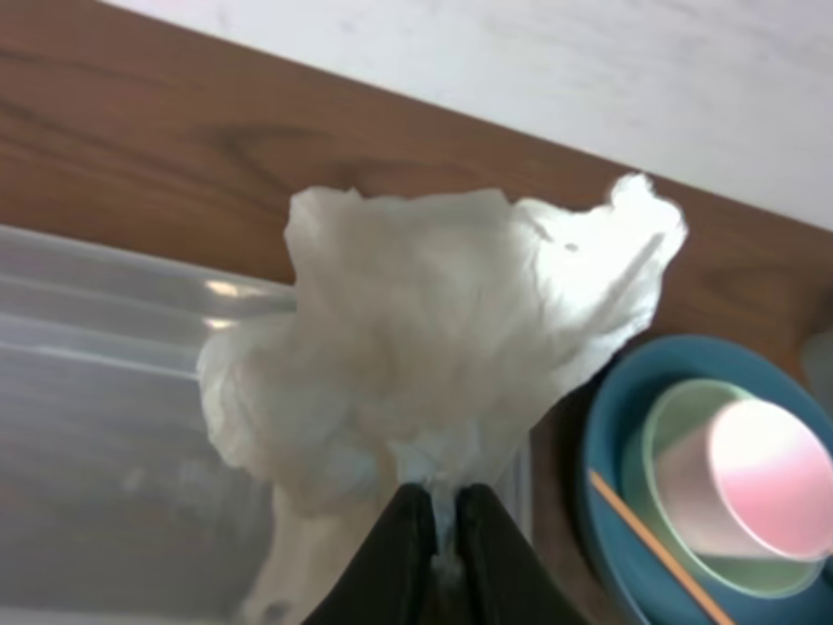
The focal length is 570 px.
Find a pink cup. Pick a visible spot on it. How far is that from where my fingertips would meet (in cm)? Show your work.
Where the fingertips would meet: at (433, 513), depth ≈ 9.5 cm
Pink cup: at (750, 486), depth ≈ 27.5 cm
Ahead = object depth - fingertip depth = 27.5 - 9.5 = 18.0 cm
Right of the fingertips ≈ 15.4 cm
Down from the fingertips ≈ 5.1 cm
Total distance = √(ahead² + right² + down²) = √(18.0² + 15.4² + 5.1²) = 24.2 cm
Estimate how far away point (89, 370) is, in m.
0.286
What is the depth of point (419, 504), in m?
0.084
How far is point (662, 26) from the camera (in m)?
0.388
